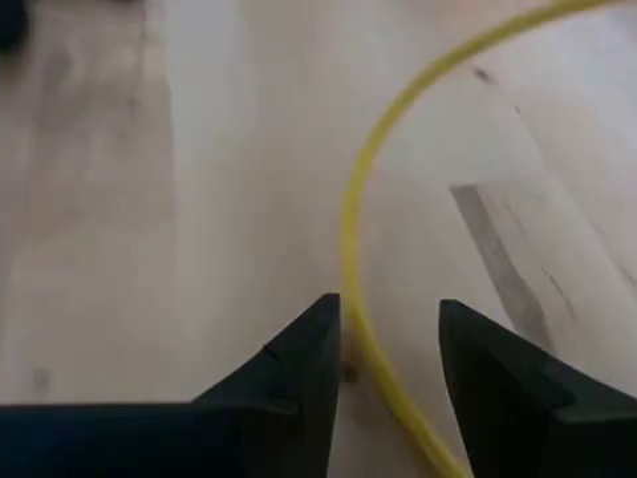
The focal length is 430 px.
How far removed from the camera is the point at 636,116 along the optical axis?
174 millimetres

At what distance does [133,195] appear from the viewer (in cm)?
13.8

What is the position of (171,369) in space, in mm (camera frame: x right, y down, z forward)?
(-36, 33, 110)

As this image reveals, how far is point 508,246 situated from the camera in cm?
13.5

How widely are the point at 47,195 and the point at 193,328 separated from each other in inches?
2.54

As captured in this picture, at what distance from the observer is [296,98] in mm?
167

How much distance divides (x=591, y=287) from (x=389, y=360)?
0.070 meters

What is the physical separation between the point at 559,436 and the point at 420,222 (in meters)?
0.090

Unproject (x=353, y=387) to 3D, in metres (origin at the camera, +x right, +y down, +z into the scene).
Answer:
(0.009, 0.038, 0.109)

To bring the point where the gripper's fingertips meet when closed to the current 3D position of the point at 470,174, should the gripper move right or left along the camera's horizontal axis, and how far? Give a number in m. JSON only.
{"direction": "right", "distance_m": 0.035}

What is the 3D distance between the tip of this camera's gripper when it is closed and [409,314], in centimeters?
1.5

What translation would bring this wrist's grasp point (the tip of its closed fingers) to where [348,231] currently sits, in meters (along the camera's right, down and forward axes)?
(-0.010, -0.022, 0.026)

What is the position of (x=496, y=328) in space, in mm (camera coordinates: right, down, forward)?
(36, 18, 84)

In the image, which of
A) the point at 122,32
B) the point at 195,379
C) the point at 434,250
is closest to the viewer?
the point at 195,379

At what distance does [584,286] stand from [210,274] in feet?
0.375

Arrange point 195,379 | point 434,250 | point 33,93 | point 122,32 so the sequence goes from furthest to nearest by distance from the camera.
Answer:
point 122,32 > point 33,93 > point 434,250 > point 195,379

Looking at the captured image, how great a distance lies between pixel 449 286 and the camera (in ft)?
0.414

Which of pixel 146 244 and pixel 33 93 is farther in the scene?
pixel 33 93

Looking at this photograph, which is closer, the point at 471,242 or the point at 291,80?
the point at 471,242

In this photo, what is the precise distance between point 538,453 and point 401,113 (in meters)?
0.133

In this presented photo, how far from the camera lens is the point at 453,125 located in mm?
164

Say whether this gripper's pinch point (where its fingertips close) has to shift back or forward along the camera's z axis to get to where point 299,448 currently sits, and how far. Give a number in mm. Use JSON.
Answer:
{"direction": "back", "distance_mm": 50}

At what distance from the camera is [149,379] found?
0.109 m

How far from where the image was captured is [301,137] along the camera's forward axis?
0.511ft

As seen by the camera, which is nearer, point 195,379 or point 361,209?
point 195,379

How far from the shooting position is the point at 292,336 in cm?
8.1

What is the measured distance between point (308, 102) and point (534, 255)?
9.8 centimetres
